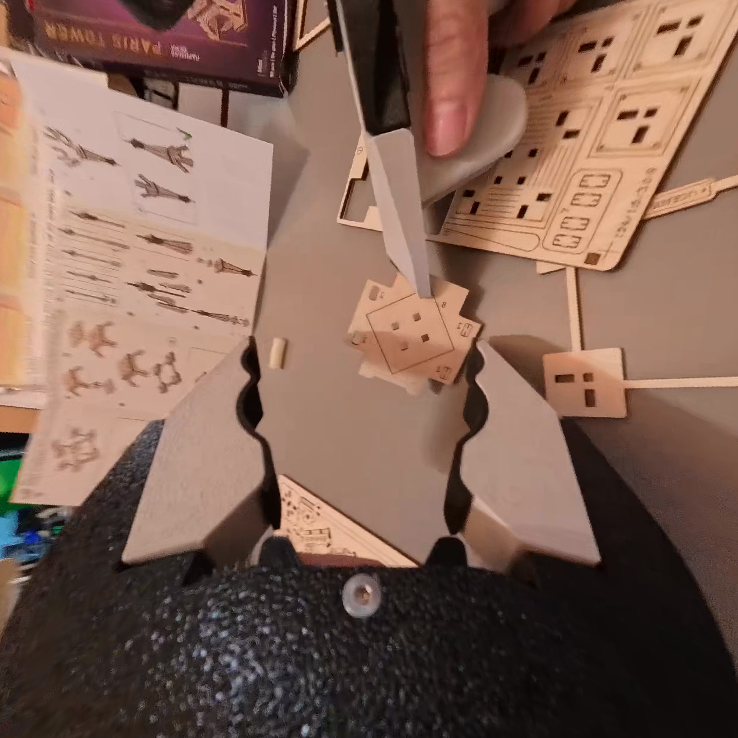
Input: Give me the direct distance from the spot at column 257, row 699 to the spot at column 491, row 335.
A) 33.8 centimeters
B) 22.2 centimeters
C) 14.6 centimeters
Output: C) 14.6 centimeters
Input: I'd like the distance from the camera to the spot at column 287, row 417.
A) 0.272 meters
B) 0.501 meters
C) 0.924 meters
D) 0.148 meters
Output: A) 0.272 meters
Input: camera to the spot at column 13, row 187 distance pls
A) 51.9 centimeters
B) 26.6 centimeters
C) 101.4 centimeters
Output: B) 26.6 centimeters
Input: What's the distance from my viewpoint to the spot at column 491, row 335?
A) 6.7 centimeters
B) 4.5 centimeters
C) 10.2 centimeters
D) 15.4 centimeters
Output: D) 15.4 centimeters
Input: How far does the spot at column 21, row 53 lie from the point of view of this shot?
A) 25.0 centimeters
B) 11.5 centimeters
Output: A) 25.0 centimeters
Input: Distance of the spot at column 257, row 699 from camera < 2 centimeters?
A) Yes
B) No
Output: B) No
